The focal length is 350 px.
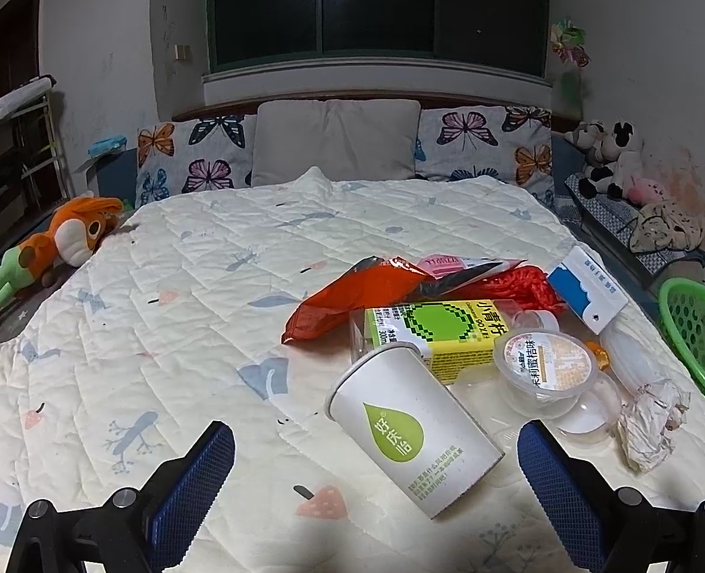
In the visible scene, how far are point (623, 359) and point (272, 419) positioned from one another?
0.890ft

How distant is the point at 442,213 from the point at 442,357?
334 mm

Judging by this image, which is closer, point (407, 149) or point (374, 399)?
point (374, 399)

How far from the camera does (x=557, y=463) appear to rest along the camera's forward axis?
0.073 metres

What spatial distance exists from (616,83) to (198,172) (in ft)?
5.927

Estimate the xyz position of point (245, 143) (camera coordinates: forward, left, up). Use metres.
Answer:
(1.187, 0.395, 0.532)

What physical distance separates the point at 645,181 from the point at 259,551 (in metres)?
1.479

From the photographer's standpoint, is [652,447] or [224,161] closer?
[652,447]

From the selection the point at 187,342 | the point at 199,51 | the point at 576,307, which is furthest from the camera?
the point at 199,51

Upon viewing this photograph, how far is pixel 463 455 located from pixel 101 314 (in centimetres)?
40.4

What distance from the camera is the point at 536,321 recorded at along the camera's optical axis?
0.246m

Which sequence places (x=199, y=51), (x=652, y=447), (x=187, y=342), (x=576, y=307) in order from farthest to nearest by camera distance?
1. (x=199, y=51)
2. (x=187, y=342)
3. (x=576, y=307)
4. (x=652, y=447)

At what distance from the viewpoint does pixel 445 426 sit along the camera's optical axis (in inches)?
6.04

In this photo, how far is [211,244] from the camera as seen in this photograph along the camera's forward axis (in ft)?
1.502

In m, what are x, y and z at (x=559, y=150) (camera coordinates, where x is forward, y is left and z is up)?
(1.216, -0.845, 0.596)

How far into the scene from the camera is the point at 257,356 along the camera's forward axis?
0.913 feet

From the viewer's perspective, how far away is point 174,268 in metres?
0.414

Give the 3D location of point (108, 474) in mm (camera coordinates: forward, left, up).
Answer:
(180, 178, -126)

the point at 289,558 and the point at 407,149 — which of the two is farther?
the point at 407,149

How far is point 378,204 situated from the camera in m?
0.541

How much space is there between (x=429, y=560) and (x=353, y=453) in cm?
8.3

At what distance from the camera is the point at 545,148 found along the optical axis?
1.148 m

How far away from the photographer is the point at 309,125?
3.785 feet
